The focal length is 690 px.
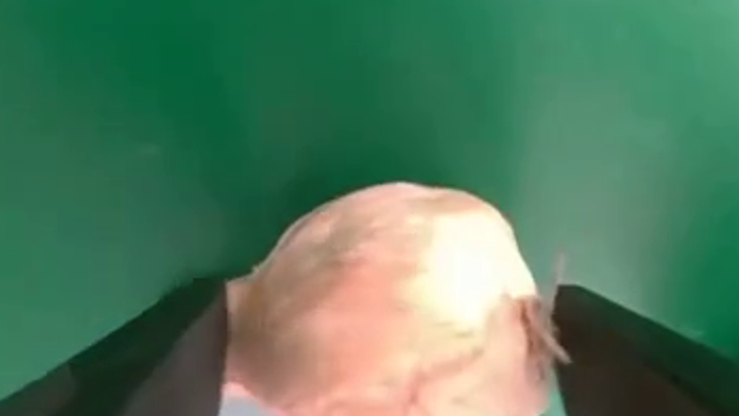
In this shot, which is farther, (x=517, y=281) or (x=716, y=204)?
(x=716, y=204)

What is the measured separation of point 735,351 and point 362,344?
90mm

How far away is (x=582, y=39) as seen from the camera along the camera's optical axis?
0.106m

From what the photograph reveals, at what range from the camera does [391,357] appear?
9.7 centimetres

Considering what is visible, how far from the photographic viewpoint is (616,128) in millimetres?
115

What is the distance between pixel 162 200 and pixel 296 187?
23mm

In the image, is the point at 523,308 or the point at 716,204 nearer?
the point at 523,308

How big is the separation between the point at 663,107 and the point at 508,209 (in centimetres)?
3.0

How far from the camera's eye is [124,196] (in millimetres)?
117

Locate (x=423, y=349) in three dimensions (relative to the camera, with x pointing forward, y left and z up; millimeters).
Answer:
(97, -7, -20)

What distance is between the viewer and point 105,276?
0.126 meters

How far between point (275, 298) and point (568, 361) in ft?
0.143

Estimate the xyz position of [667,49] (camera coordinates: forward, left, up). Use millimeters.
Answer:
(108, -46, 24)

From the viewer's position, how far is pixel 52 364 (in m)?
0.138

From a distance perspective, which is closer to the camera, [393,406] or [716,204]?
[393,406]

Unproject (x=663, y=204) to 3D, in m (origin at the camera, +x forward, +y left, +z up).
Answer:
(0.124, -0.051, 0.001)

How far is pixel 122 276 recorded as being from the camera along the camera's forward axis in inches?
4.98

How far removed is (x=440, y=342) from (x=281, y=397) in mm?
25

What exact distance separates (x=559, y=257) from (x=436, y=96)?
0.041 m

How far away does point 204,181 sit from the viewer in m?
0.116

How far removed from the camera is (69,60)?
103mm
